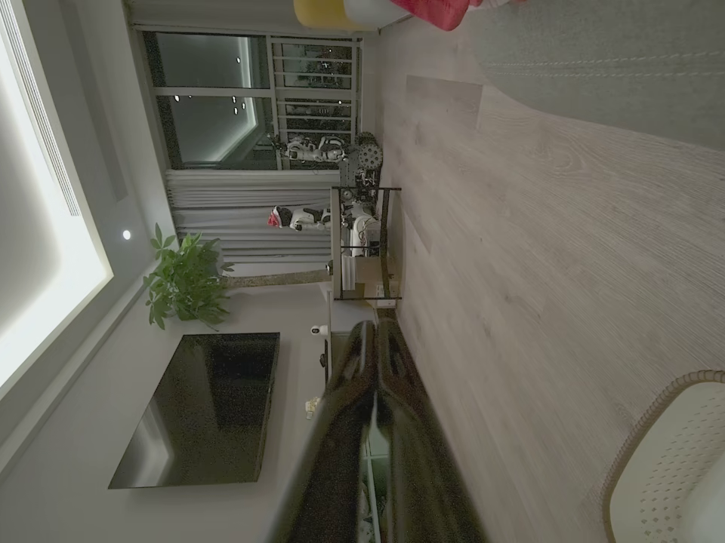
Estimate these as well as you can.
Input: is the spot at pixel (52, 351) further away than 4.3 meters from cam
Output: No.
Input: What is the true 3D distance from the spot at pixel (248, 519) to the spot at pixel (480, 488)? Roughly is fine.
Output: Somewhere around 1.2 meters.
Input: How far from the spot at pixel (444, 332) is the spot at pixel (495, 171)? Roughly is fine.
Output: My estimate is 0.8 meters.
Input: Determine the distance from the spot at pixel (52, 351) to the spot at pixel (343, 322). Roughly is fine.
Output: Roughly 2.2 meters.
Input: What's the camera's distance to the spot at pixel (343, 322)? Roughly is fine.
Output: Its depth is about 2.6 meters.
Input: How far back from the lens is the spot at pixel (444, 332)? Roughly is fine.
Output: I'd estimate 1.7 meters.
